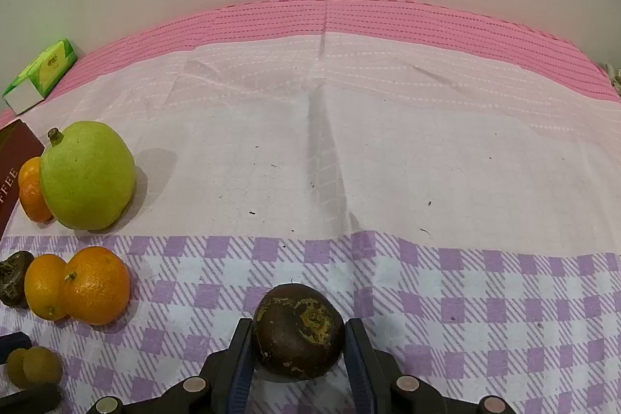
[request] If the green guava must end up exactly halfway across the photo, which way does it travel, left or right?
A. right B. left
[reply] A.
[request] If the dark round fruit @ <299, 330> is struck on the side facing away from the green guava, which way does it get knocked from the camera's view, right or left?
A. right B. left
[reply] B.
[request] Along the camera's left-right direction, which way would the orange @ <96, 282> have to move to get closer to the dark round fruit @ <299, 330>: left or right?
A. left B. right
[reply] B.
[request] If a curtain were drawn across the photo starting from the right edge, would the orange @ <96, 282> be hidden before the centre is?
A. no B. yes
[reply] A.
